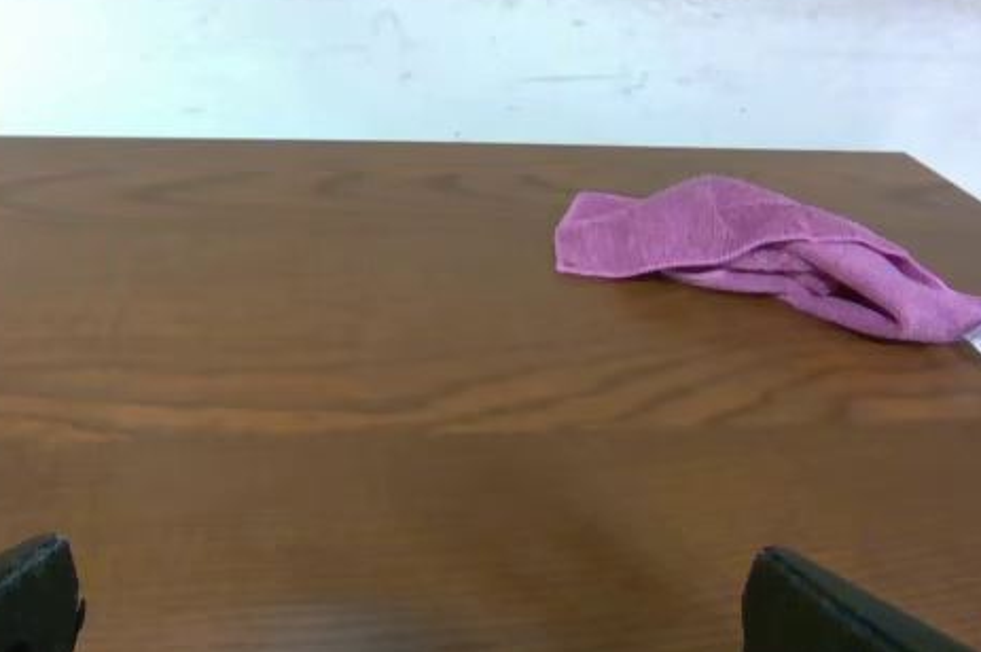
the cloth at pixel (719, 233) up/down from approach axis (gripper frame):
4 cm down
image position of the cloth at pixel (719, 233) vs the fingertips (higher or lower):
higher
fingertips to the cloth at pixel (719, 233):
40 cm
